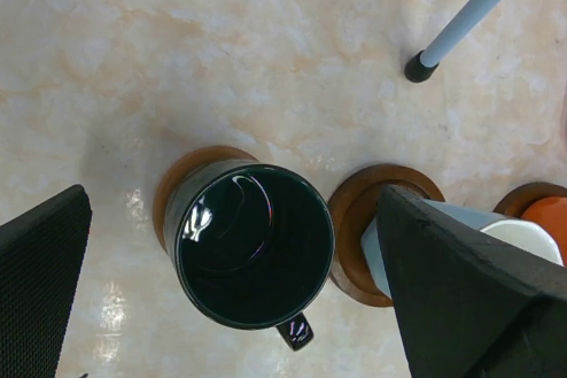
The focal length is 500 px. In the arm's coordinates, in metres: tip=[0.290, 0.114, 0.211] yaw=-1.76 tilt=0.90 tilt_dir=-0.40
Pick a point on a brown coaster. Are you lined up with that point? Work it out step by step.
Brown coaster: pixel (354, 200)
Where the gripper would land, going straight down: (160, 165)
Error right in the image ≈ 0.142 m
Error up in the image ≈ -0.028 m
Image right, in the arm's axes = (cos(yaw), sin(yaw)) = (cos(-1.76), sin(-1.76)) = (-0.188, -0.982)
Image up, in the arm's axes = (-sin(yaw), cos(yaw)) = (0.982, -0.188)
Move = error right × image right + error up × image up = 0.142 × (-0.188, -0.982) + (-0.028) × (0.982, -0.188) = (-0.054, -0.134) m
Target = tip + move = (0.290, 0.114) + (-0.054, -0.134) = (0.236, -0.020) m
Length of the move = √((-0.054)² + (-0.134)²) = 0.144 m
Lined up (within 0.02 m)? 0.144 ≥ 0.02, so no
